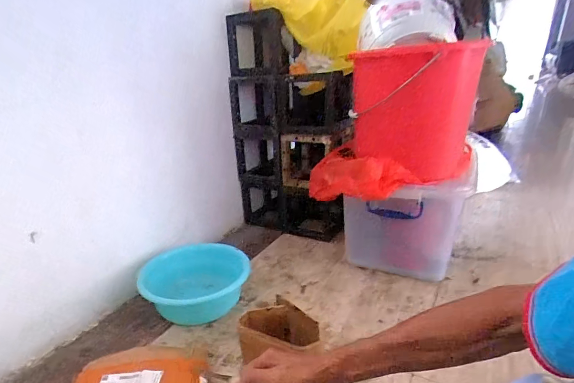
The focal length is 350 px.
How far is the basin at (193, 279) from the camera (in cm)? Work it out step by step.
Endpoints: (136, 277), (248, 277)
True size ~ 32.9 cm
Size in pixels = 248 - 136 = 112 px
Depth = focal length * true size / size in pixels = 350 * 32.9 / 112 = 102.8 cm
